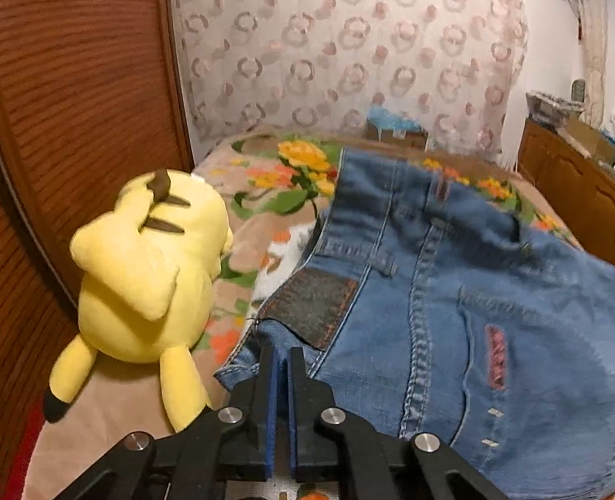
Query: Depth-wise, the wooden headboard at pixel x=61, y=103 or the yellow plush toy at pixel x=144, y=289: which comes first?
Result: yellow plush toy
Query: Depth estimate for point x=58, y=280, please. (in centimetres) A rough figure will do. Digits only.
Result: 45
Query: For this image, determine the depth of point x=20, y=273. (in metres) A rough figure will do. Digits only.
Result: 0.37
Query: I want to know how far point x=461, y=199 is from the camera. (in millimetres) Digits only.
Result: 198
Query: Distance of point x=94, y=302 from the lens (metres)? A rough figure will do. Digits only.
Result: 0.33
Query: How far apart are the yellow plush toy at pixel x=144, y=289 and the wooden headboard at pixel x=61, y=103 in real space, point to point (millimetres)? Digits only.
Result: 456
